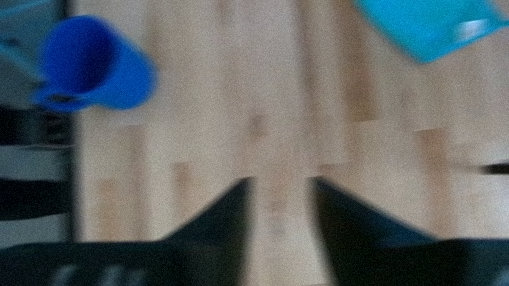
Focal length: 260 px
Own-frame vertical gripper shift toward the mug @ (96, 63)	up
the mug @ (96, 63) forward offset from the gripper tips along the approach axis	24.8 centimeters
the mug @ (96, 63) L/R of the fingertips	left
